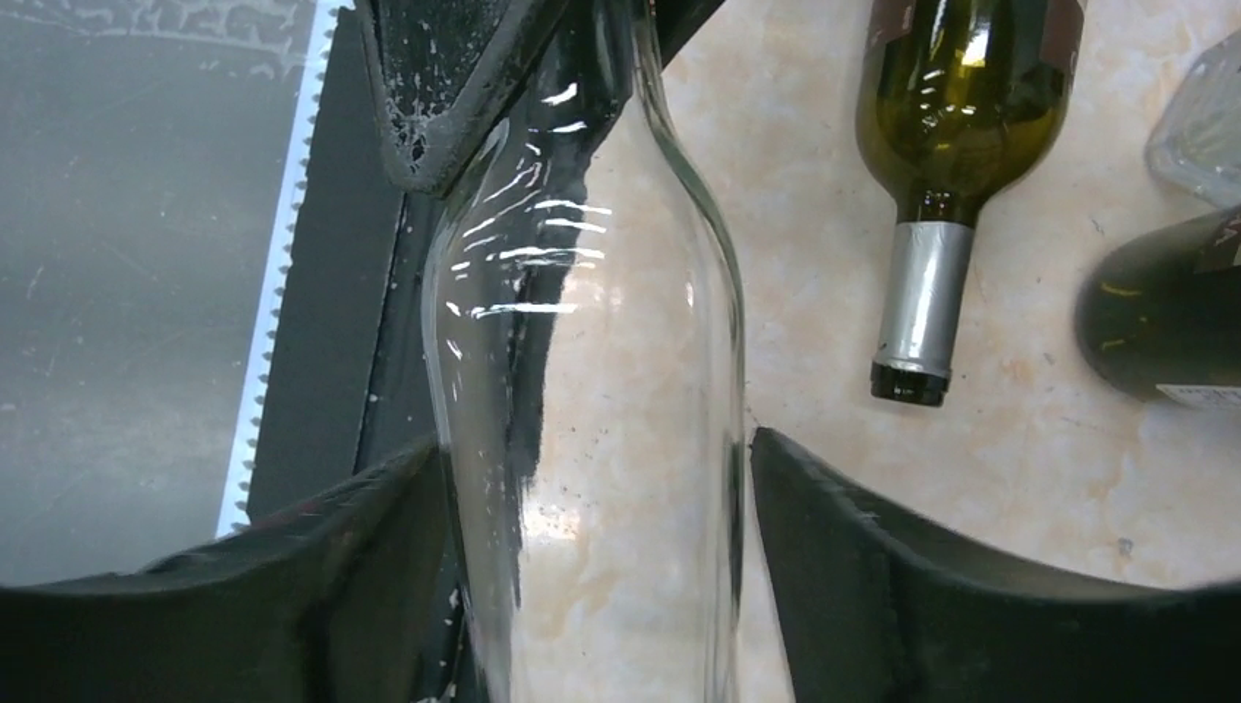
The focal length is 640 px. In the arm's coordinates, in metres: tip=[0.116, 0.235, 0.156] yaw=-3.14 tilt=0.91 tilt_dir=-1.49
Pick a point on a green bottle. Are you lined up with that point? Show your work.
Green bottle: at (1161, 292)
Where the gripper would land if lowered straight down: (640, 412)
Gap right in the picture: about 0.187 m
Gap up in the picture: about 0.048 m
Picture right, in the arm's axes = (cos(yaw), sin(yaw)) = (cos(-3.14), sin(-3.14)) = (-1.000, -0.002)
Picture up, in the arm's axes = (-sin(yaw), cos(yaw)) = (0.002, -1.000)
Move = gap right * picture right + gap up * picture up = 0.187 * (-1.000, -0.002) + 0.048 * (0.002, -1.000) = (-0.187, -0.048) m
Goal = tip + move = (0.116, 0.235) + (-0.187, -0.048) = (-0.071, 0.187) m
Length of the move = sqrt((-0.187)^2 + (-0.048)^2) = 0.193 m
Lined up (within 0.02 m)? 0.193 >= 0.02, so no
